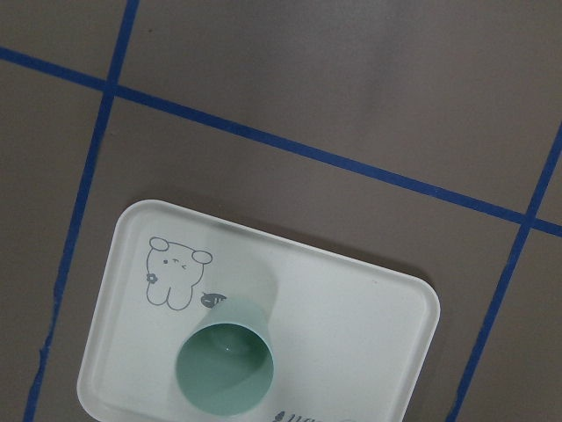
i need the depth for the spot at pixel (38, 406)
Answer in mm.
About 395 mm from the camera.
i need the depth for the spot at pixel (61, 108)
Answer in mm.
About 356 mm from the camera.
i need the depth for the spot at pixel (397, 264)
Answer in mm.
About 383 mm from the camera.
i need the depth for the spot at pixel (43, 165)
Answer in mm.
About 363 mm from the camera.
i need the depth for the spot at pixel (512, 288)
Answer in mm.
About 389 mm from the camera.
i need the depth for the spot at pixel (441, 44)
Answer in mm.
About 355 mm from the camera.
